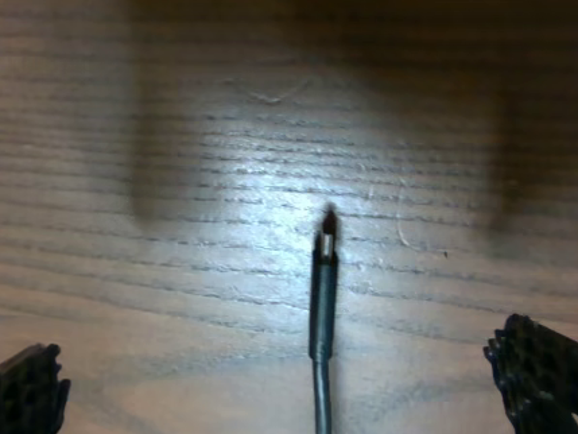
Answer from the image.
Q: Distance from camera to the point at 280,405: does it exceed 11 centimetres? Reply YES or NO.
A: YES.
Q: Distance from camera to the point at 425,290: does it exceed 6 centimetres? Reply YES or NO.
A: YES.
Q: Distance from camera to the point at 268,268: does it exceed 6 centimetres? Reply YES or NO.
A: YES.
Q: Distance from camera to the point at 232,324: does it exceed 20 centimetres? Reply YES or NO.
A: NO.
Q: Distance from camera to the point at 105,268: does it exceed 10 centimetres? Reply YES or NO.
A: YES.
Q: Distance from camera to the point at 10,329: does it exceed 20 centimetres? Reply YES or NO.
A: NO.
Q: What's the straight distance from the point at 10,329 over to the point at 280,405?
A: The Euclidean distance from the point at 10,329 to the point at 280,405 measures 9.8 centimetres.
